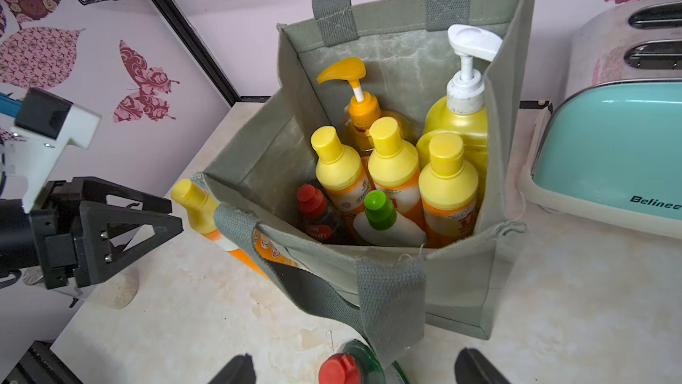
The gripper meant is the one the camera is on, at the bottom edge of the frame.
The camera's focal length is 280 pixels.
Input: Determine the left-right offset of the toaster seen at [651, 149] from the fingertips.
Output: 30.3 cm to the right
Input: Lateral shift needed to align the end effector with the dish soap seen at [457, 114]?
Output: 9.5 cm to the right
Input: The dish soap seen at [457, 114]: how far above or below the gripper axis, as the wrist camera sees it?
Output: 4.1 cm up
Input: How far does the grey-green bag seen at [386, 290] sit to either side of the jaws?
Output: 1.5 cm to the right
